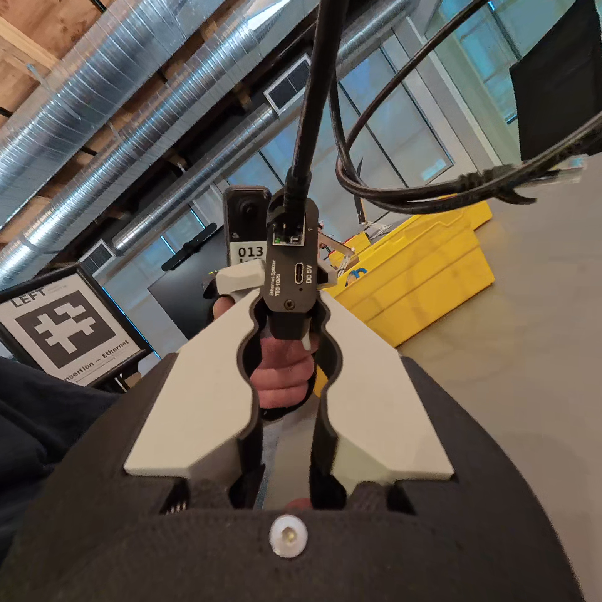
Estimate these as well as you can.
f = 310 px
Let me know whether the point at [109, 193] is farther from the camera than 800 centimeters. No.
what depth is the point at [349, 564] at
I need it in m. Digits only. 0.044
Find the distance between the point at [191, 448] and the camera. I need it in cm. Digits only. 6.3
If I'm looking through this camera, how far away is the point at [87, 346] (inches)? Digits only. 29.7
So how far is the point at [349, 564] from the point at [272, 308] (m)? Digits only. 0.087
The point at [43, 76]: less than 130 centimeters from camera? No.
